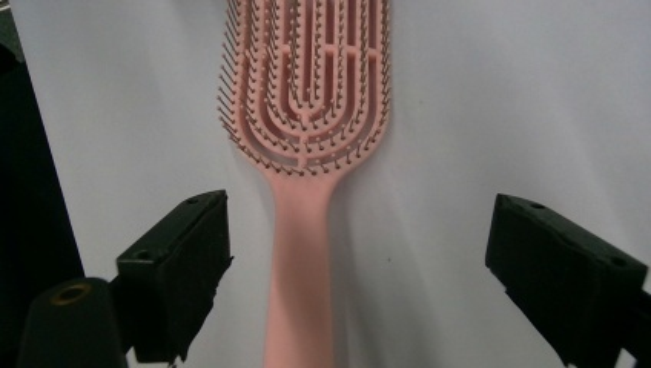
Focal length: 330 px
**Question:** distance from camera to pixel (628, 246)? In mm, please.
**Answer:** 142 mm

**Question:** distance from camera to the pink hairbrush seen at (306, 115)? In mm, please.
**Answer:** 139 mm

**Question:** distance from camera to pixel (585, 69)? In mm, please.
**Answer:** 153 mm

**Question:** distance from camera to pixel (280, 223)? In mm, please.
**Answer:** 130 mm

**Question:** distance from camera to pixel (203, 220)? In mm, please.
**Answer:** 80 mm

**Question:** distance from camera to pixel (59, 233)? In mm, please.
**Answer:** 212 mm

